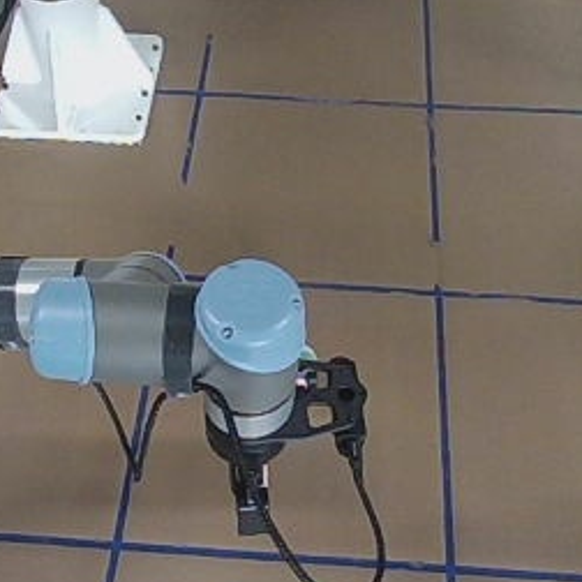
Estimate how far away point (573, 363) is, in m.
1.171
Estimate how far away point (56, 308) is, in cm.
59.5
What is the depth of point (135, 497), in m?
1.062
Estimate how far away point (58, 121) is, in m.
1.396
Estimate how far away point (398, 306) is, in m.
1.228
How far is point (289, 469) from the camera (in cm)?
108.0
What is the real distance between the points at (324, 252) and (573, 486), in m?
0.480
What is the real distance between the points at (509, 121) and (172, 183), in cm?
58.2
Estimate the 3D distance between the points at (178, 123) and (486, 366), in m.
0.659
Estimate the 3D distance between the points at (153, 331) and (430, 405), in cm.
62.4
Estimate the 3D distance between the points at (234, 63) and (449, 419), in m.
0.777
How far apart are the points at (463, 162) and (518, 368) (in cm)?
39.1
